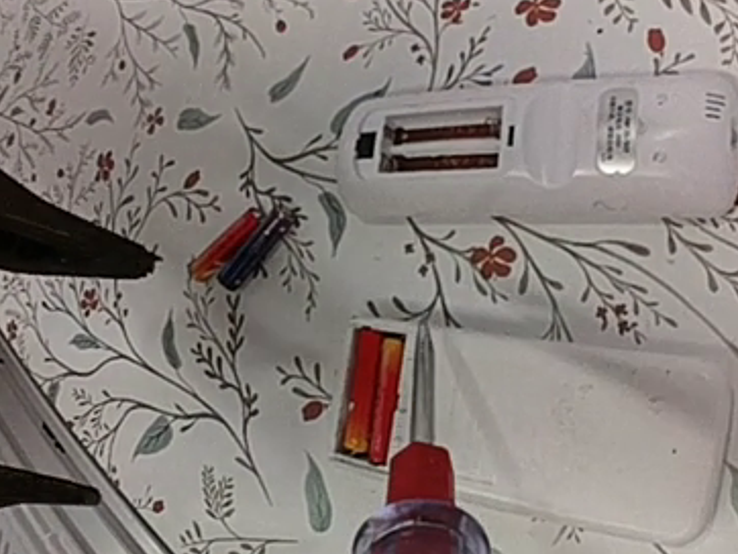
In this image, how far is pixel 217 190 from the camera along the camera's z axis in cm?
31.6

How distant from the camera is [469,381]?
0.22 metres

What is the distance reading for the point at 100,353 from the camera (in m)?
0.35

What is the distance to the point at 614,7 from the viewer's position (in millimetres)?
222

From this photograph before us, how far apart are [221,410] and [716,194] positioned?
0.21 metres

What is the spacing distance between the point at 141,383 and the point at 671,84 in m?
0.27

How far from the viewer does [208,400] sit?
29.6 centimetres

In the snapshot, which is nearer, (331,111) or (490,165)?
(490,165)

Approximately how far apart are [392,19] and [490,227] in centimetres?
10.4

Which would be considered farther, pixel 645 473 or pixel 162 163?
pixel 162 163

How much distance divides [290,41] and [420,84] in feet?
0.26

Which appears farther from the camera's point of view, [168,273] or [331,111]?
[168,273]

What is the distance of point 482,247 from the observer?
0.24 metres

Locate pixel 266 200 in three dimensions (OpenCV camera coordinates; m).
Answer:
(-0.044, -0.033, 0.297)

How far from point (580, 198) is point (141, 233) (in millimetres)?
228

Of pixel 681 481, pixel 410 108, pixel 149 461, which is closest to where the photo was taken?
pixel 681 481

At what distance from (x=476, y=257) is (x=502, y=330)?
27mm

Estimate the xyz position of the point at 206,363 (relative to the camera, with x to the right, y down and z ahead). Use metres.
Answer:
(-0.071, 0.038, 0.300)

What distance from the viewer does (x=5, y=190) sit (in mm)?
181

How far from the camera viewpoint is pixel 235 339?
0.29 metres

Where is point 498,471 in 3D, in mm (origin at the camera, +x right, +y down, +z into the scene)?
(39, 59, 203)

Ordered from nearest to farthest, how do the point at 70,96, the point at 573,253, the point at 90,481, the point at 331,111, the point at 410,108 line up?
the point at 573,253, the point at 410,108, the point at 331,111, the point at 90,481, the point at 70,96

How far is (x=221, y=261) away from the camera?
297 mm
